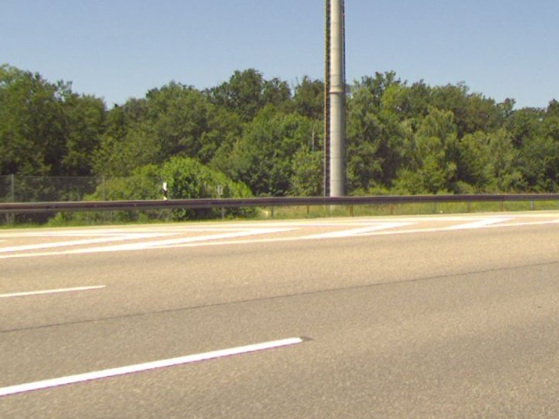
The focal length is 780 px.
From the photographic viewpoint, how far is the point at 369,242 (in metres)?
15.3

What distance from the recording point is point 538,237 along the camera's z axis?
16.7 m

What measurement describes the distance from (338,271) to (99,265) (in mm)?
3548

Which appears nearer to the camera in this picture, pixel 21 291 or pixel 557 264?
pixel 21 291

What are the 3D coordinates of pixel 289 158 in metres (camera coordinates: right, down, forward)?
(0.97, -4.33, 67.98)

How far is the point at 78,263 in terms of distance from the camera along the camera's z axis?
38.5ft

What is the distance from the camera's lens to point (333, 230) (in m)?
18.2

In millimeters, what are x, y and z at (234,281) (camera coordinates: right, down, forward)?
(-556, 878, 10053)

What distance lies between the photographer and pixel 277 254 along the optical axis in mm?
13134

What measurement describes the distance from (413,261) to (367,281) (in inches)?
87.9

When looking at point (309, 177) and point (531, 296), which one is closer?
point (531, 296)

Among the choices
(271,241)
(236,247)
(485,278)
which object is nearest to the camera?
(485,278)

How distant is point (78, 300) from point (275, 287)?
2315 millimetres

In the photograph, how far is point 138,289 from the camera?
943 centimetres

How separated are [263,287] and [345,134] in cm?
5790

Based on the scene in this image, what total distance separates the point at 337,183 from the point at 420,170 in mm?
16790

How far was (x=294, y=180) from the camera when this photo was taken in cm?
6405

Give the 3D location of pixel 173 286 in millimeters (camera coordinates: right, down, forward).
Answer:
(-1287, 903, 9622)

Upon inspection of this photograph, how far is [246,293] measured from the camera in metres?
9.12

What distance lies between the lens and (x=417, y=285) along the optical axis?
9744 mm

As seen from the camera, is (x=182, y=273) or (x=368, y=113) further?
(x=368, y=113)

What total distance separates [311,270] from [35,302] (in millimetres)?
4134

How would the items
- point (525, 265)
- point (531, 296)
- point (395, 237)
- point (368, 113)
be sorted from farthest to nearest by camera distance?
point (368, 113) → point (395, 237) → point (525, 265) → point (531, 296)
